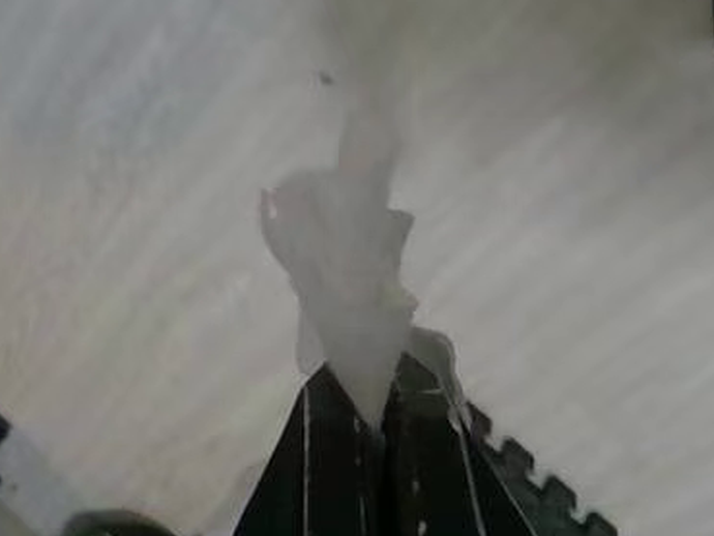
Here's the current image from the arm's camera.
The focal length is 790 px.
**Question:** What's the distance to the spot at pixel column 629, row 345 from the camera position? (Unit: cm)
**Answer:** 66.6 cm

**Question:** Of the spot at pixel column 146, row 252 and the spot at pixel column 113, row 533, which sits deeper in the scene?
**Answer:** the spot at pixel column 113, row 533

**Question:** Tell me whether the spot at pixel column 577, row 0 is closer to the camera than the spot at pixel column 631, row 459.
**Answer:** yes

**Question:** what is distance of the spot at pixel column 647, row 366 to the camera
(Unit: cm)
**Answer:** 67.1 cm

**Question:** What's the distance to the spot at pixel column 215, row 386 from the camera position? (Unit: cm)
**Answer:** 77.2 cm

